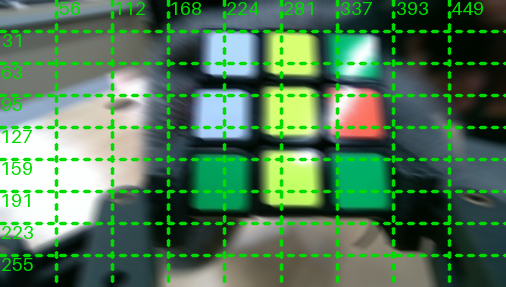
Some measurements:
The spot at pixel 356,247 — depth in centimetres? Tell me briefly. 21.6 cm from the camera.
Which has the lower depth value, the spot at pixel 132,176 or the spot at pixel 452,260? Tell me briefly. I'd say the spot at pixel 452,260.
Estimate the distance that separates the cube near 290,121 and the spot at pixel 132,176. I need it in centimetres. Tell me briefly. That's roughly 27.0 cm.
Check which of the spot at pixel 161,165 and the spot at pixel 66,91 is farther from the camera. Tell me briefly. The spot at pixel 66,91 is the farther one.
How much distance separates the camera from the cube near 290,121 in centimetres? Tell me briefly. Its depth is about 8.3 cm.
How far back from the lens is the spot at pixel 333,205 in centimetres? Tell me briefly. Its depth is about 7.6 cm.
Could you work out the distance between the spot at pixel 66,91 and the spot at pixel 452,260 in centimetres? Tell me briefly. 179.4 cm
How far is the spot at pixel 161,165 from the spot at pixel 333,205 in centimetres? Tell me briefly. The distance is about 5.3 cm.
